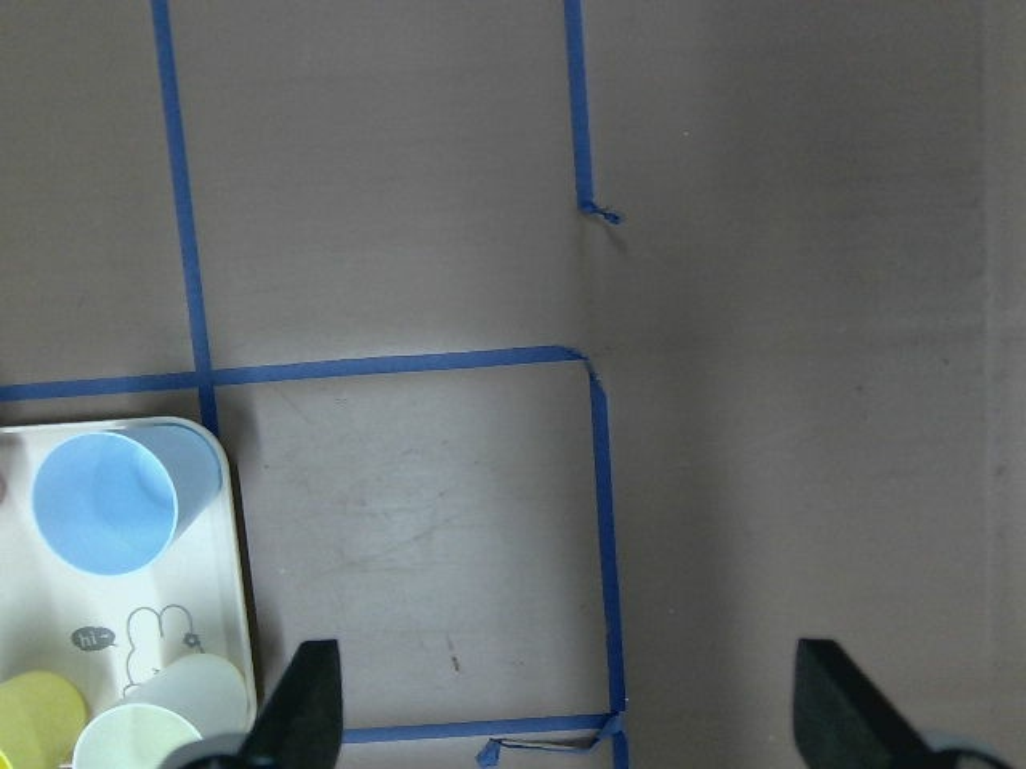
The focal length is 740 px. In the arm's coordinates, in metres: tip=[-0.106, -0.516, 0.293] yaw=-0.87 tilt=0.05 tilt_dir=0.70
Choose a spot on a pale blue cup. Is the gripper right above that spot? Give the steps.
Pale blue cup: at (119, 492)
Spot straight below the gripper: (541, 450)
Error right in the picture: about -0.253 m
Error up in the picture: about -0.016 m
Picture right, in the arm's axes = (cos(yaw), sin(yaw)) = (cos(-0.87), sin(-0.87)) = (0.645, -0.764)
Picture up, in the arm's axes = (-sin(yaw), cos(yaw)) = (0.764, 0.645)
Move = error right * picture right + error up * picture up = -0.253 * (0.645, -0.764) + (-0.016) * (0.764, 0.645) = (-0.175, 0.183) m
New position = tip + move = (-0.106, -0.516) + (-0.175, 0.183) = (-0.281, -0.333) m
Length of the move = sqrt((-0.175)^2 + 0.183^2) = 0.253 m
Lined up (within 0.02 m)? 0.253 >= 0.02, so no
